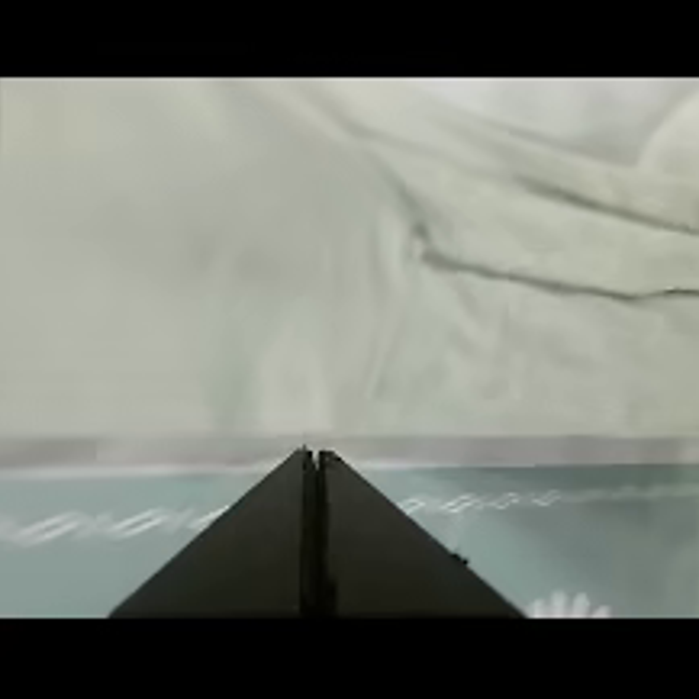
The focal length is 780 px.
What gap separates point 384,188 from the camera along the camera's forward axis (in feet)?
1.261

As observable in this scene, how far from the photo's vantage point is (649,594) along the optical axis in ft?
1.622

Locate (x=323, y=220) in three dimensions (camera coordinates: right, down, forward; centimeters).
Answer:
(-1.2, -6.0, 36.3)

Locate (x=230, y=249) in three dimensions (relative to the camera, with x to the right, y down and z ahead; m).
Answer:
(-0.052, -0.043, 0.335)

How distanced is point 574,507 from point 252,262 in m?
0.249

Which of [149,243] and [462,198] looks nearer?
[149,243]

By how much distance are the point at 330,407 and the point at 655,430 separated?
254mm

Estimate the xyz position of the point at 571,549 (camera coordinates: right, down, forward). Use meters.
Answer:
(0.130, 0.117, 0.455)

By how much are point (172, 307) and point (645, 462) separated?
33.2 centimetres

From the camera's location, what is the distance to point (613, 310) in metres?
0.486

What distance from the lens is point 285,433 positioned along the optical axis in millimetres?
347

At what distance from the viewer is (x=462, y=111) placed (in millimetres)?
416

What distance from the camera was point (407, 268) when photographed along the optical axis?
1.284 feet

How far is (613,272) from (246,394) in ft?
0.873

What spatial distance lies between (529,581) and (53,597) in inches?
10.26

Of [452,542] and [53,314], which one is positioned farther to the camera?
[452,542]

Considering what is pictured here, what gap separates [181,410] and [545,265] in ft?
0.777

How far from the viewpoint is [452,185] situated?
16.15 inches

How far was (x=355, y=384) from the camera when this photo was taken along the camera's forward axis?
1.215 ft

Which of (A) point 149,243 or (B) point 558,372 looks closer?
(A) point 149,243

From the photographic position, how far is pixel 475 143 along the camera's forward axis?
0.420 metres
